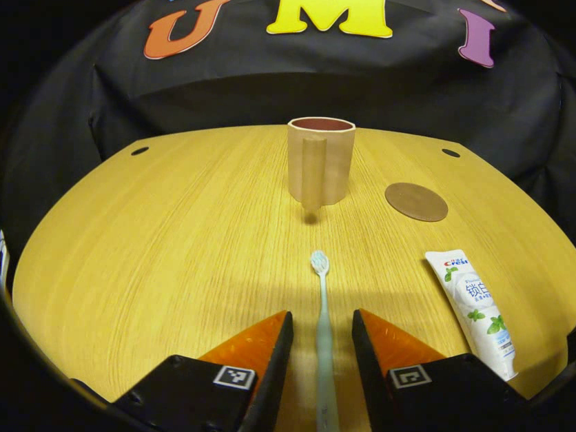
Input: Is the spot at (417, 234) located more distant from the camera compared to the bare coaster at (415, 202)?
Output: no
Input: Tell me the distance from the viewpoint to the wooden desktop at (162, 249).
Output: 20.1 cm
Input: Measure how far the handled cup at (320, 158) and the bare coaster at (415, 202) are from each other.
Output: 15.8 cm
Input: From where this photo was taken, how far away is the toothpaste tube at (472, 304)?
Output: 11.0 cm
Input: What's the depth to the toothbrush at (324, 345)?
Output: 12.3 cm
Input: Which is nearer to the camera, would you say: the spot at (305, 289) or the spot at (424, 162)?
Output: the spot at (305, 289)
